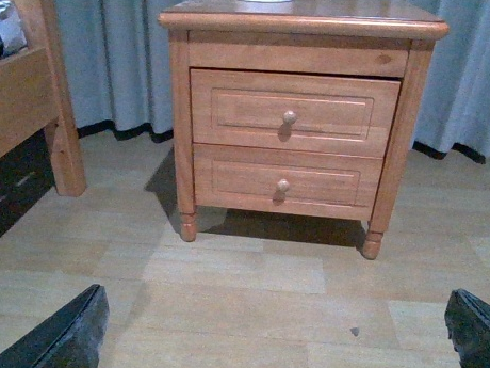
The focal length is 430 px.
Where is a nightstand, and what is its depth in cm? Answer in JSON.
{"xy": [297, 93], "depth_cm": 75.0}
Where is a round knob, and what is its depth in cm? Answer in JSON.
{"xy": [291, 116], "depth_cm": 76.6}
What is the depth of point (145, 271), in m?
0.896
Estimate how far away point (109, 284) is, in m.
0.859
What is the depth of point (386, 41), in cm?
68.4
